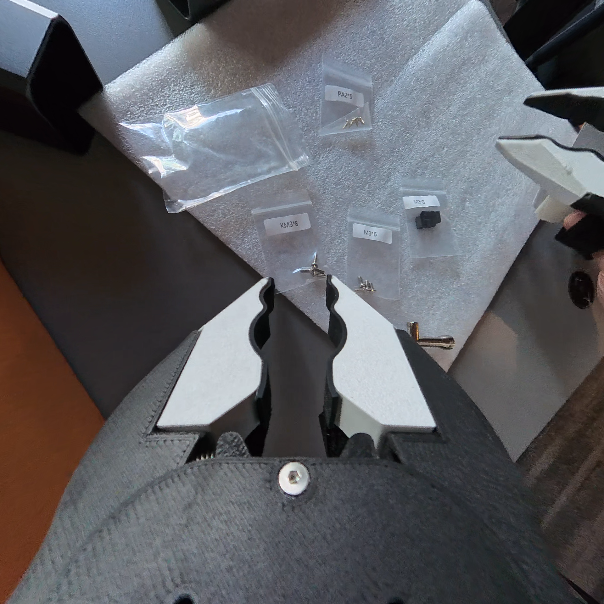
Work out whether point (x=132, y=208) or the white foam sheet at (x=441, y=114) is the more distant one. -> the white foam sheet at (x=441, y=114)
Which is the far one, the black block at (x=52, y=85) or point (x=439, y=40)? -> point (x=439, y=40)
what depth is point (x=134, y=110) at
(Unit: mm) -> 146mm
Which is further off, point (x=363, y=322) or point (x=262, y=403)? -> point (x=363, y=322)
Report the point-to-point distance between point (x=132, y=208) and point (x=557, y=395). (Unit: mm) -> 351mm
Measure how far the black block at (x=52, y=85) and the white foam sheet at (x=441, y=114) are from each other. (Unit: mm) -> 248mm
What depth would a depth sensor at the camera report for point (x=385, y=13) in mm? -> 198mm
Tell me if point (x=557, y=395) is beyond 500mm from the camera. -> no
